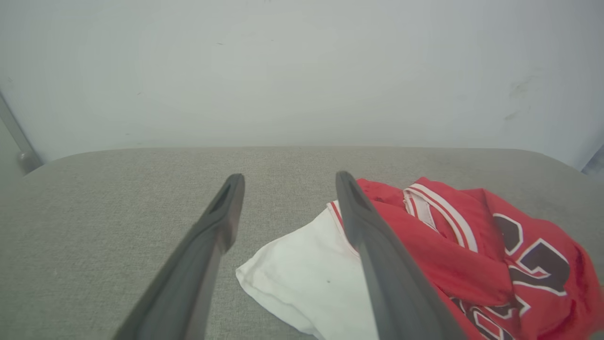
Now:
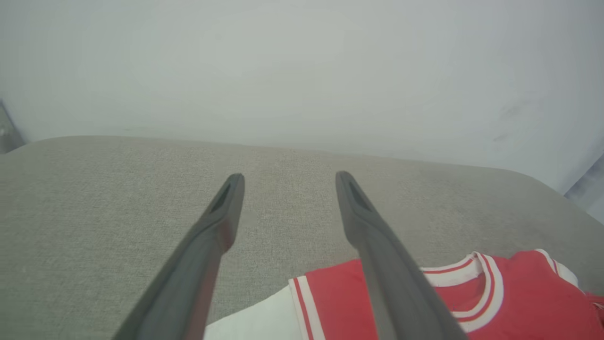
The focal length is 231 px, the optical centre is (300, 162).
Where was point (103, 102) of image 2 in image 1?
[114, 119]
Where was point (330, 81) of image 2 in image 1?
[329, 78]
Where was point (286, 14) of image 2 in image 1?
[280, 17]
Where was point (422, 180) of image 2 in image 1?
[429, 165]
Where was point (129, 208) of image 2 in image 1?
[147, 211]
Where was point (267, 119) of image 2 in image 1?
[272, 121]
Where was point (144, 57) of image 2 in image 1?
[149, 72]
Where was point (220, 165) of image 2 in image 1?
[229, 166]
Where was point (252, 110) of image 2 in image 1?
[256, 114]
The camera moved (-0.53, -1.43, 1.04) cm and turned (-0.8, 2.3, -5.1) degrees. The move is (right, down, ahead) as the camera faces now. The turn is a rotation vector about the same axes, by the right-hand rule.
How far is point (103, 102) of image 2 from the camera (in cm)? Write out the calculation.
Match in image 1: (114, 119)
Lens distortion: too large to triangulate
Depth by eye ≈ 55.5 cm
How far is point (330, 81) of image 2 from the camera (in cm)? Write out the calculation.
Match in image 1: (329, 78)
Lens distortion: small
With the camera's turn undone = (329, 78) rotated by (0.8, -2.3, 5.1) degrees = (327, 77)
Disparity in y = 77 − 81 = -4 px, too small to triangulate
Depth by eye ≈ 57.2 cm
